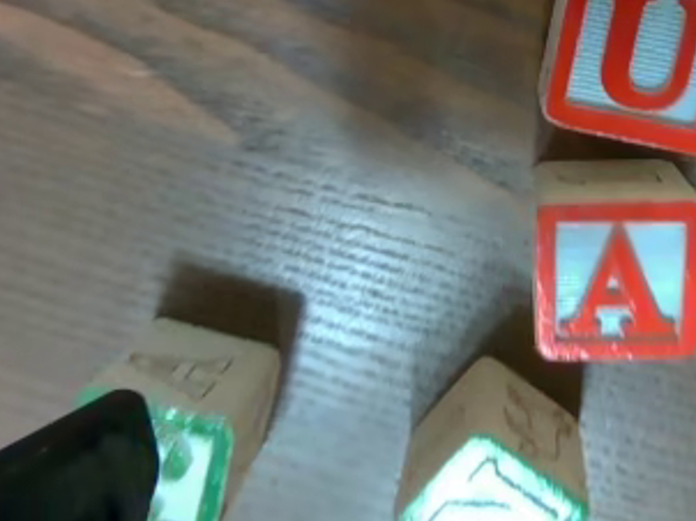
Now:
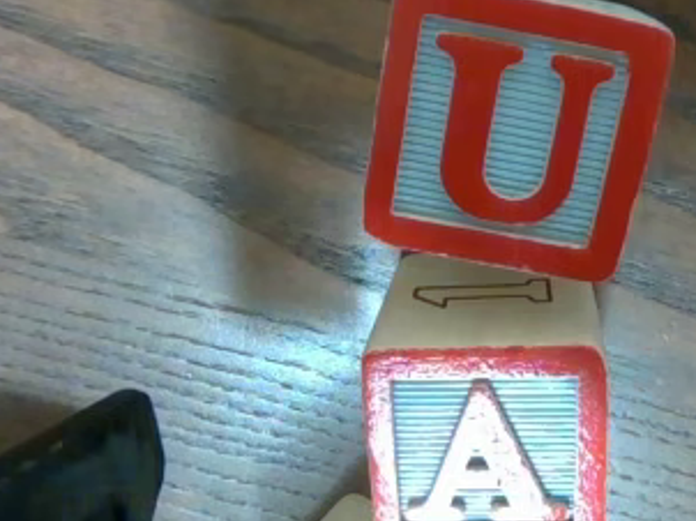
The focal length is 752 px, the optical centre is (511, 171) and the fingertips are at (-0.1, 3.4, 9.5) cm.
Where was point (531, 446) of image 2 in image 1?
[650, 276]
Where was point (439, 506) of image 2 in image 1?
[582, 324]
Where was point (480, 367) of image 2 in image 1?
[618, 216]
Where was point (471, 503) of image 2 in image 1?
[605, 322]
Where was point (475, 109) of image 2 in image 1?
[626, 30]
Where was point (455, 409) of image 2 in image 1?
[599, 248]
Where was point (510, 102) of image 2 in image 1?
[649, 27]
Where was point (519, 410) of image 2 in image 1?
[643, 248]
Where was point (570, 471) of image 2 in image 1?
[677, 296]
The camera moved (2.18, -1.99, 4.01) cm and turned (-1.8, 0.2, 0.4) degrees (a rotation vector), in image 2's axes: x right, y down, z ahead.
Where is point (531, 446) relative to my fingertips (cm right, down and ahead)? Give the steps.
Same point in image 1: (650, 276)
Lens distortion: small
Without the rotation = (650, 276) rotated by (1.8, -0.2, -0.4) degrees = (647, 251)
Disparity in y = 251 − 446 = -195 px
Pixels from centre = 251 − 171 = 80 px
Depth = (focal length × move down − pixels from centre × move ahead) / disparity = (752 × (-1.99) − 80 × 4.01) / (-195) = (-1496.48 − 320.8) / (-195) = -1817.28 / (-195) = 9.3 cm
Right of the camera = (x − centre x) × depth / focal length = (531 − 511) × 9.3 / 752 = 0.2 cm
Down from the camera = (y − centre y) × depth / focal length = (446 − 171) × 9.3 / 752 = 3.4 cm
From the fingertips = (right, down, depth) − fingertips = (0.2, 3.4, 9.3) − (-0.1, 3.4, 9.5) = (0.3, 0.0, -0.2) cm
If I closed now, would that point be between the fingertips? yes
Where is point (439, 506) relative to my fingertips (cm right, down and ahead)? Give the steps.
Same point in image 1: (582, 324)
Lens distortion: small
Without the rotation = (582, 324) rotated by (1.8, -0.2, -0.4) degrees = (580, 299)
Disparity in y = 299 − 506 = -207 px
Pixels from centre = 299 − 171 = 128 px
Depth = (focal length × move down − pixels from centre × move ahead) / disparity = (752 × (-1.99) − 128 × 4.01) / (-207) = (-1496.48 − 513.28) / (-207) = -2009.76 / (-207) = 9.7 cm
Right of the camera = (x − centre x) × depth / focal length = (439 − 511) × 9.7 / 752 = -0.9 cm
Down from the camera = (y − centre y) × depth / focal length = (506 − 171) × 9.7 / 752 = 4.3 cm
From the fingertips = (right, down, depth) − fingertips = (-0.9, 4.3, 9.7) − (-0.1, 3.4, 9.5) = (-0.8, 0.9, 0.2) cm
If I closed now, would that point be between the fingertips? yes
